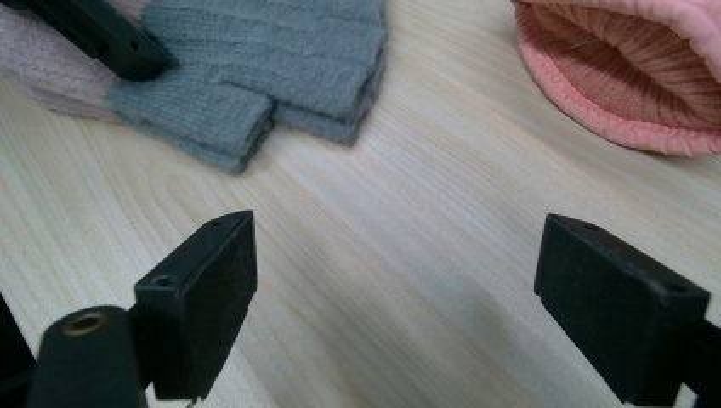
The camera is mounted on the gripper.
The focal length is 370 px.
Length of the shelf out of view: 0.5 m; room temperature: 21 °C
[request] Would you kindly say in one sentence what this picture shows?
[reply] It shows an open black gripper over a light wood-grain surface, with knitted and pink fabric items near the top edge.
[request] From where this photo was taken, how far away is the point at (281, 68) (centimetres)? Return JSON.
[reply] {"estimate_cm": 16}
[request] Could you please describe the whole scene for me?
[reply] Two black gripper jaws are held open over a pale surface with a wood-grain pattern. At the top left is a grey and pinkish knitted item, partly covered by another black part. At the top right is the open end of a pink fabric item with a ribbed lining.
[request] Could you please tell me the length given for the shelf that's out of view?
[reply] The shelf's length is given as 0.5 m.
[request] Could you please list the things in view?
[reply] Black gripper jaws, grey and pinkish knitwear, pink fabric item, wood-grain surface
